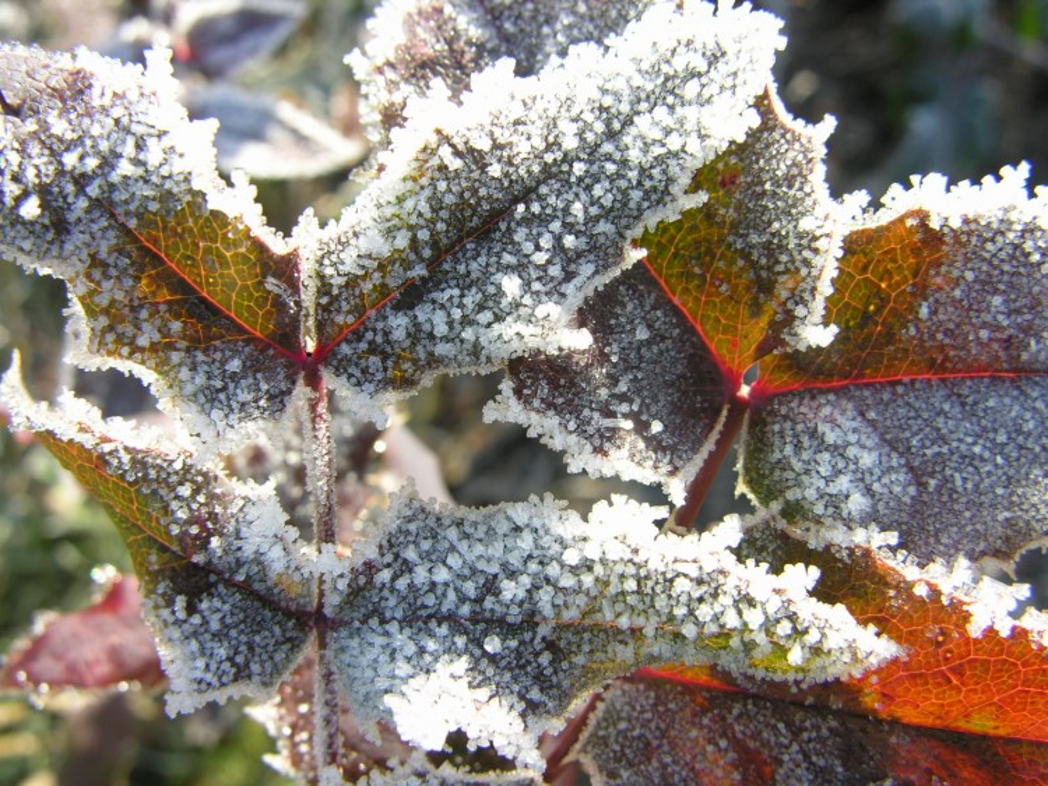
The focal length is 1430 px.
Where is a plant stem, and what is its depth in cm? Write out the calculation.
Position in the image: (713, 462)
Edges: (681, 528), (745, 393)
Size in pixels = √((745 − 681)² + (528 − 393)²) = 149 px
Physical size ≈ 1.3 cm
Distance from the camera = focal length × physical size / size in pixels = 1430 × 1.3 / 149 = 12.5 cm
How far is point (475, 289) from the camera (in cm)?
10.8
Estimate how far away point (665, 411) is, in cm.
11.8
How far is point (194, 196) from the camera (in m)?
0.106
